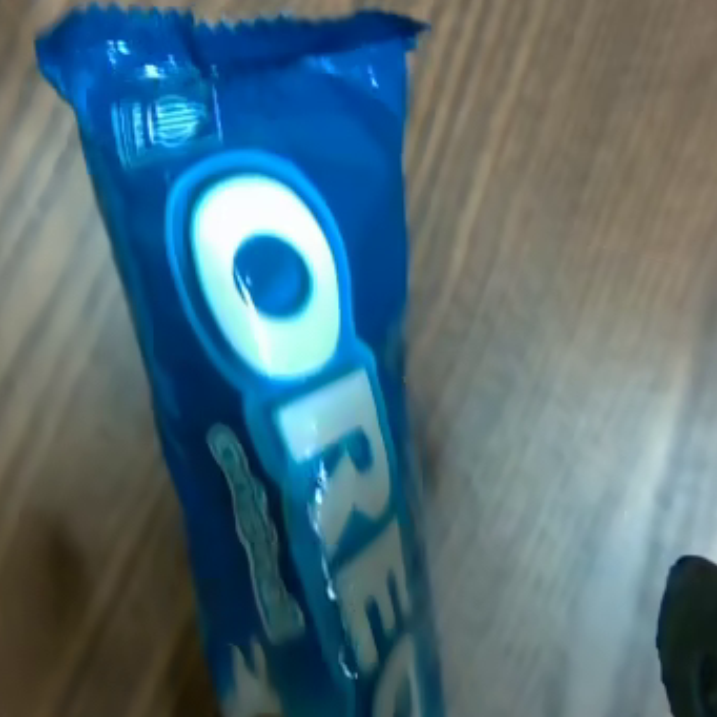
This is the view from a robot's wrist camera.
Query: The gripper tips — how far from the blue cookie packet? Tell me briefly.
Result: The Euclidean distance from the gripper fingertips to the blue cookie packet is 0.068 metres.
